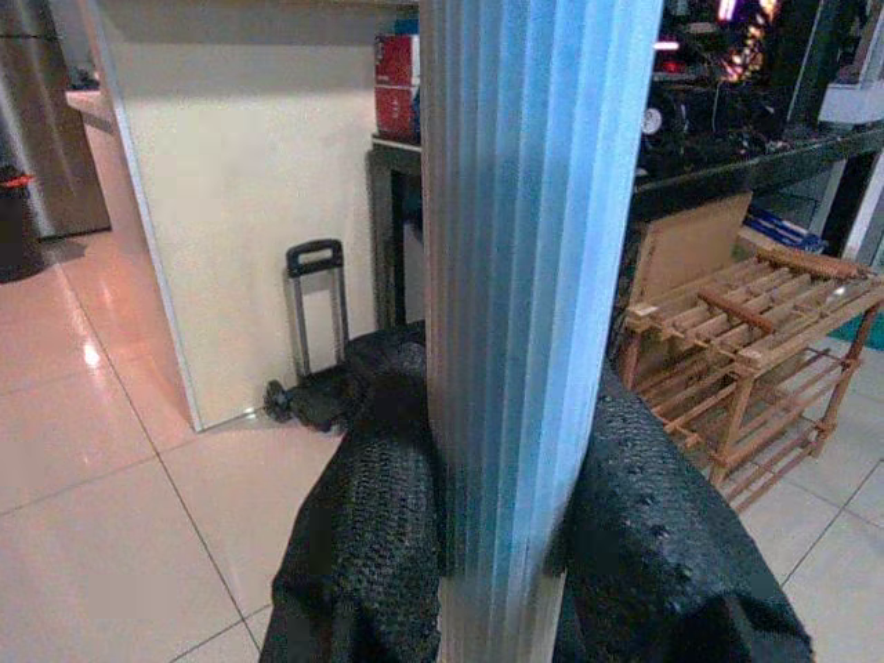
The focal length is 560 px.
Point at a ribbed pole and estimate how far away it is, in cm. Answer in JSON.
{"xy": [520, 286], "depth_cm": 5.8}
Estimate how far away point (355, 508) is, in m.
0.065
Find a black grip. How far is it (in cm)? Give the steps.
Location: (296, 254)
Edge pixels: (286, 263), (341, 250)
Size in pixels = sqrt((341 - 286)^2 + (263 - 250)^2) = 57 px
Actual size ≈ 14.1 cm
Distance from the camera = focal length * actual size / size in pixels = 560 * 14.1 / 57 = 138.5 cm
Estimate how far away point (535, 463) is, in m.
0.067
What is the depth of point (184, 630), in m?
0.923
